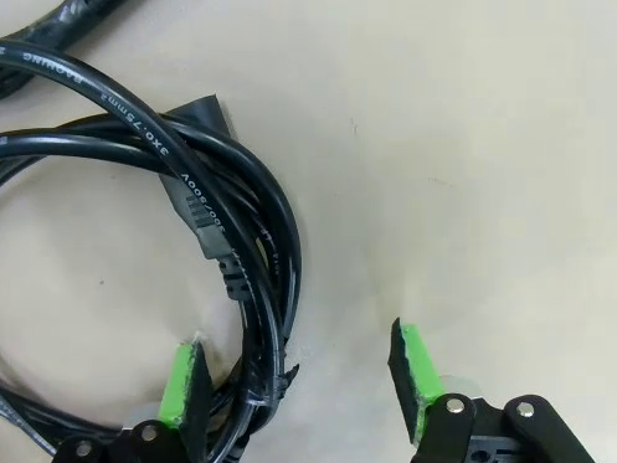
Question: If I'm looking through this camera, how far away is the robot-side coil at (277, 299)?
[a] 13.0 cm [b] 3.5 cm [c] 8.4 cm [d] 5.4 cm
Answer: [a] 13.0 cm

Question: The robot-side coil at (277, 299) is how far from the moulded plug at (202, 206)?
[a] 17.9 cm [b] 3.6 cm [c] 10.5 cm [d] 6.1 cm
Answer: [b] 3.6 cm

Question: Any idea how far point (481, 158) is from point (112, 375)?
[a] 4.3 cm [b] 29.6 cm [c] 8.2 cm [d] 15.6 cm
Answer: [d] 15.6 cm

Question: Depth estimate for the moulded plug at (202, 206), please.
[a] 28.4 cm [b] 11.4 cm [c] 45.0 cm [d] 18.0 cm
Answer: [b] 11.4 cm

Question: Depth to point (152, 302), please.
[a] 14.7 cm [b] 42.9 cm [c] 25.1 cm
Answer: [a] 14.7 cm

